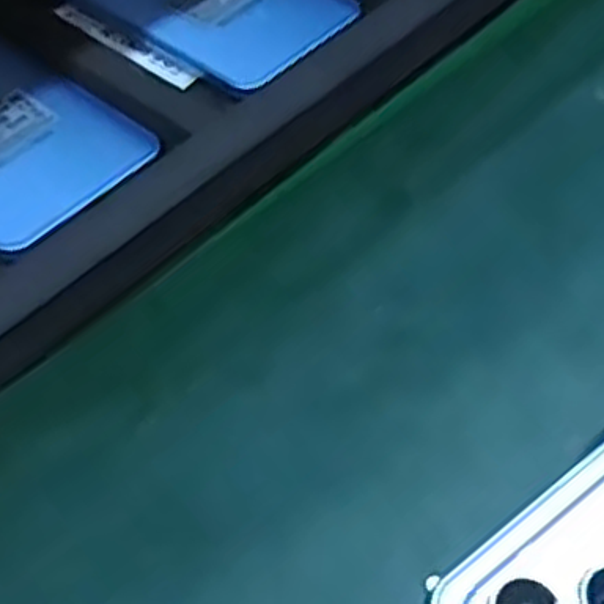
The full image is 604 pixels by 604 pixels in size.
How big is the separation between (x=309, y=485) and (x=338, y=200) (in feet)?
0.370

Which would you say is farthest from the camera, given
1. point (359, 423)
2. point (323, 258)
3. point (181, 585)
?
point (323, 258)

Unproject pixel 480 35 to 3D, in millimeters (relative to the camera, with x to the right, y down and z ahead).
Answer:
(74, -110, 417)

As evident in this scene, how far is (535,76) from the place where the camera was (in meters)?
0.405

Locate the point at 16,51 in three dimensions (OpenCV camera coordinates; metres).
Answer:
(-0.117, -0.103, 0.398)

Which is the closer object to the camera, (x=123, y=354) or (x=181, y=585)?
(x=181, y=585)

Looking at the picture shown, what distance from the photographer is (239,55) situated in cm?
40.0

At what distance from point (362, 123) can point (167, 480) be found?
0.549ft

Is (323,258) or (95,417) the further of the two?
(323,258)

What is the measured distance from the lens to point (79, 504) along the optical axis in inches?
11.25

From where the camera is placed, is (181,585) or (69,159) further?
(69,159)

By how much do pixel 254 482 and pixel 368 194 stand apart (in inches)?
4.76

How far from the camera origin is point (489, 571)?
0.235m

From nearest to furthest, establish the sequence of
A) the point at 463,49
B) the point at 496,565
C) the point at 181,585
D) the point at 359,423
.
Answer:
1. the point at 496,565
2. the point at 181,585
3. the point at 359,423
4. the point at 463,49

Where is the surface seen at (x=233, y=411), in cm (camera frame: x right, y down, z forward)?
(-2.1, 3.3, 31.0)

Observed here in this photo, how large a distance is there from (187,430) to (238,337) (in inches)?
1.50

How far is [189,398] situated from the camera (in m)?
0.311

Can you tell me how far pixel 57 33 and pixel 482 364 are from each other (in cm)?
21.3

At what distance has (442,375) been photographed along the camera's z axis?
1.052 feet

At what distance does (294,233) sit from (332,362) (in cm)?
5.6

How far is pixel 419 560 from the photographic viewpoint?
282 mm

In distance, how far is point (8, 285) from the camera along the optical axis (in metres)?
0.327

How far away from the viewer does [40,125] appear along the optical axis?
37.2cm
